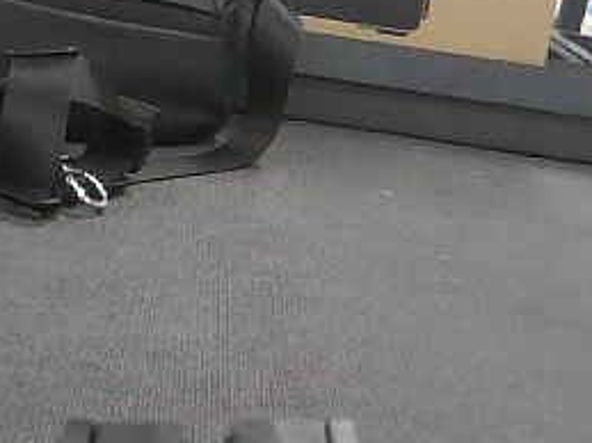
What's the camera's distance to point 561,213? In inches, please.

Approximately 31.9 in

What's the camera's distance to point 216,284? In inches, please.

Approximately 22.9 in

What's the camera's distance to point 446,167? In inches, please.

Approximately 34.3 in

